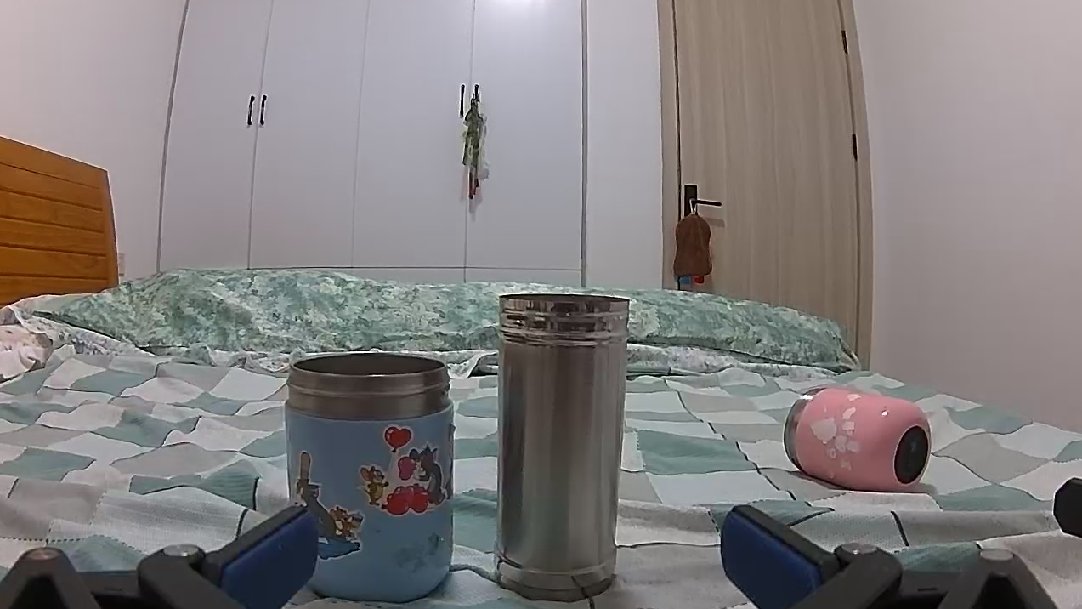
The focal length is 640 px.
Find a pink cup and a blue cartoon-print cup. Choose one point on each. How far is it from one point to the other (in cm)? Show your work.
Pink cup: at (846, 438), depth ≈ 45.0 cm
Blue cartoon-print cup: at (370, 418), depth ≈ 26.7 cm
Difference in the image plane ≈ 32.2 cm
Depth difference = 45.0 - 26.7 = 18.3 cm
Distance = √(difference in the image plane² + depth difference²) = √(32.2² + 18.3²) = 37.0 cm
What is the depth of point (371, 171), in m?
2.329
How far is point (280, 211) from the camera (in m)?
2.336
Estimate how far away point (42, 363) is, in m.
0.929
